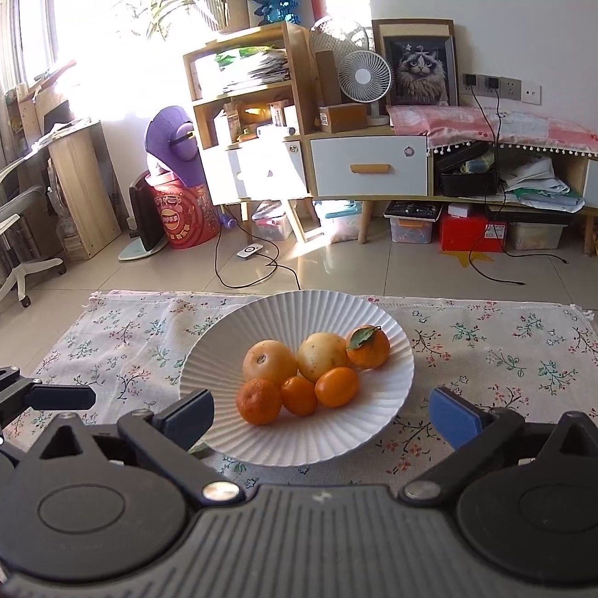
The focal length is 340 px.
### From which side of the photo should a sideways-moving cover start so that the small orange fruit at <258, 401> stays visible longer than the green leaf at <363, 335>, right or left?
right

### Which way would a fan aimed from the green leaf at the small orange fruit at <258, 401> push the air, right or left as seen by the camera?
left

